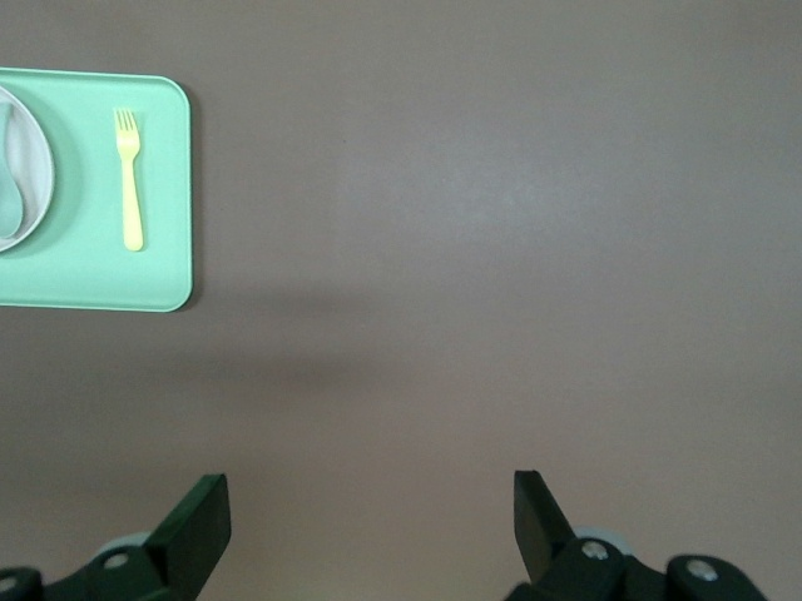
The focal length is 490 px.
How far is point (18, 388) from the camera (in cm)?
58.9
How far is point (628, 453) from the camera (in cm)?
60.6
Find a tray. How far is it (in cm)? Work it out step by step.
Position in the image: (73, 263)
Edge pixels: (95, 73), (95, 308)
Size in pixels = 308 - 73 = 235 px
Physical size: about 26.8 cm
Depth = focal length * physical size / size in pixels = 490 * 26.8 / 235 = 55.9 cm
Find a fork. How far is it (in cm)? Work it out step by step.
Position in the image: (127, 130)
Edge pixels: (125, 110), (136, 251)
Size in pixels = sqrt((136 - 125)^2 + (251 - 110)^2) = 141 px
Physical size: about 15.9 cm
Depth = focal length * physical size / size in pixels = 490 * 15.9 / 141 = 55.3 cm
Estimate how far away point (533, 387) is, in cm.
59.4
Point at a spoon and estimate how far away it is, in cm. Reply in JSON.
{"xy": [9, 193], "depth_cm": 55.4}
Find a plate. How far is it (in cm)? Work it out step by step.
Position in the image: (29, 155)
Edge pixels: (9, 169), (53, 169)
Size in pixels = 53 - 9 = 44 px
Physical size: about 5.1 cm
Depth = focal length * physical size / size in pixels = 490 * 5.1 / 44 = 56.8 cm
